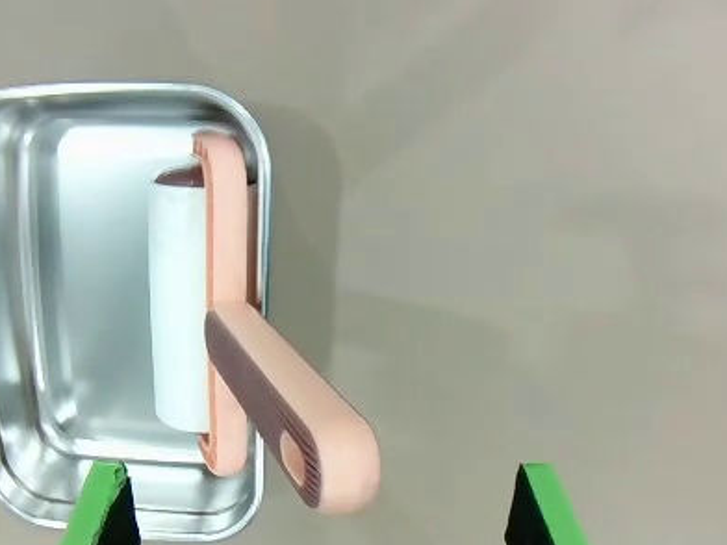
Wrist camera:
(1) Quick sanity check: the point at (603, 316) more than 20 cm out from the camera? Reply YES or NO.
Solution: YES
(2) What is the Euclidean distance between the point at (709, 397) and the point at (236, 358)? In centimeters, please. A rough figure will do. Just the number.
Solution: 26
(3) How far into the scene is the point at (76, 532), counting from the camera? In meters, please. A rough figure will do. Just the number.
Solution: 0.10
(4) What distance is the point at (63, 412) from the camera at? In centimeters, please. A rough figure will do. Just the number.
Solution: 31
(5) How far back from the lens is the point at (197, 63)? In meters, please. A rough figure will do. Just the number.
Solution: 0.27
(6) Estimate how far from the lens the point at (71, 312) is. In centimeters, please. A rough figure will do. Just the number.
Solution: 30
